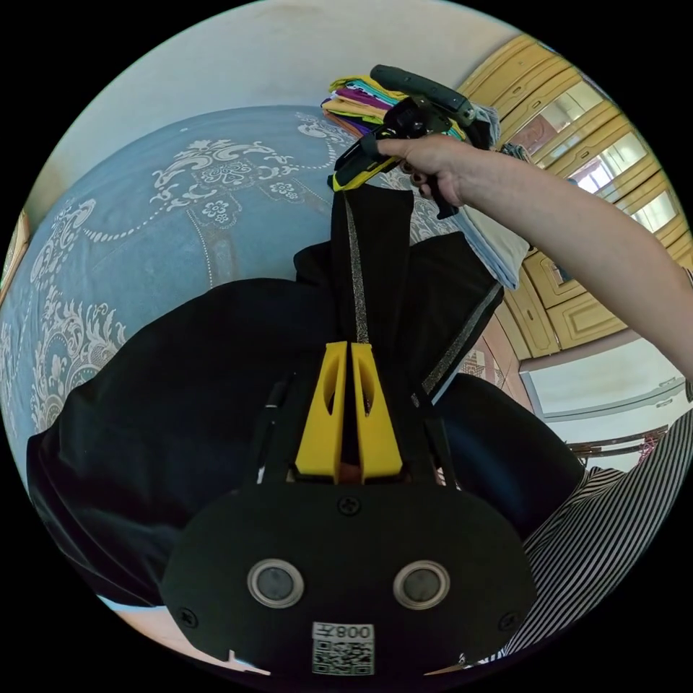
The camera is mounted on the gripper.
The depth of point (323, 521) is 4 cm.
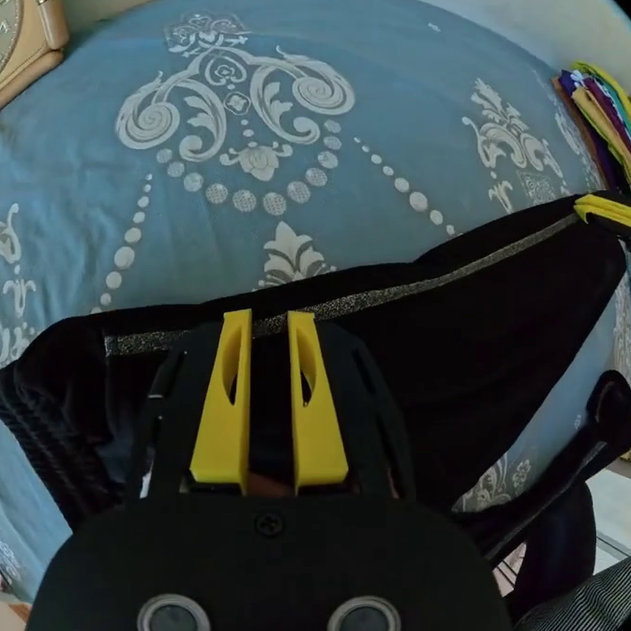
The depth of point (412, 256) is 22 cm.
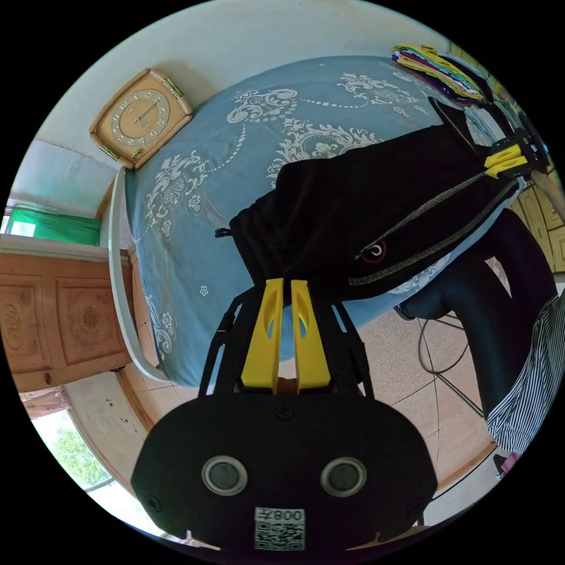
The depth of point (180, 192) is 35 cm.
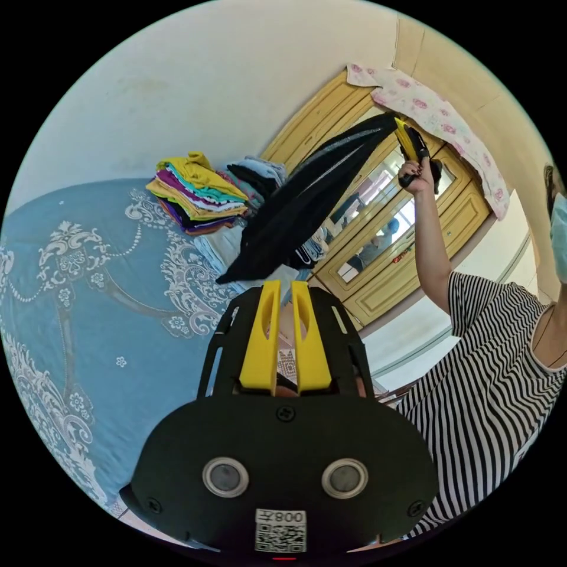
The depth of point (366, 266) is 129 cm.
